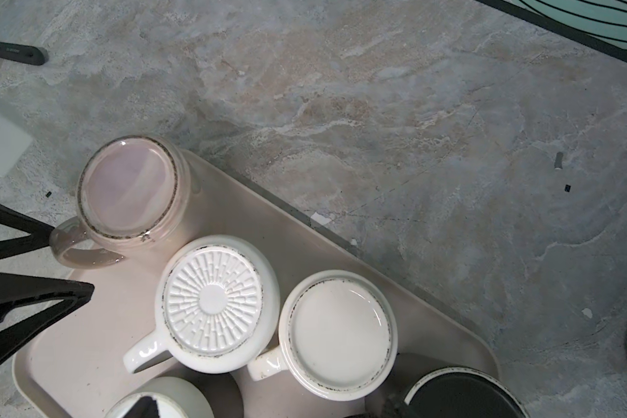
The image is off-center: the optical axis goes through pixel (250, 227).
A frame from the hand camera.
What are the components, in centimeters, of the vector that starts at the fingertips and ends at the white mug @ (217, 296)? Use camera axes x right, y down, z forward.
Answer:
(-3.4, -0.5, 13.7)
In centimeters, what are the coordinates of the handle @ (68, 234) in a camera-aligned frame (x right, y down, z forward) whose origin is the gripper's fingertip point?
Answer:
(-15.3, -4.6, 15.9)
